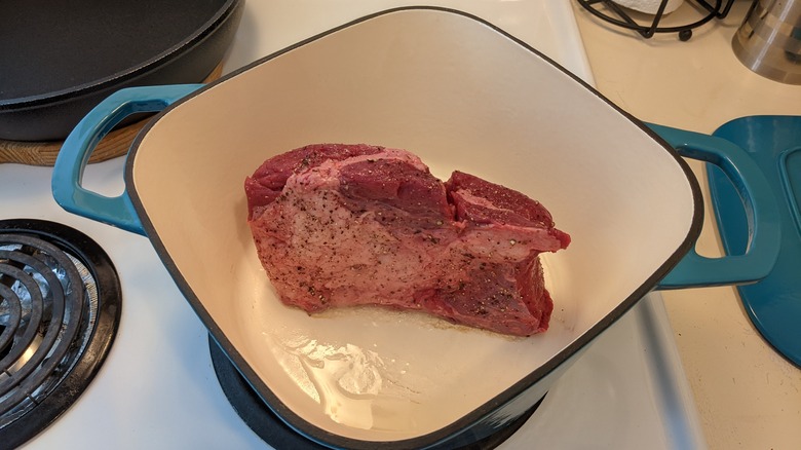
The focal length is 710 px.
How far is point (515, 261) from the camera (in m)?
0.418
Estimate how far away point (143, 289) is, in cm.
45.4
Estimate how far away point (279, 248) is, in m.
0.440
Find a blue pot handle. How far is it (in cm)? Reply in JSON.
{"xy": [753, 208], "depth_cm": 37.1}
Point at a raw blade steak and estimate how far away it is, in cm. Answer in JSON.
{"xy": [402, 236], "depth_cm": 42.2}
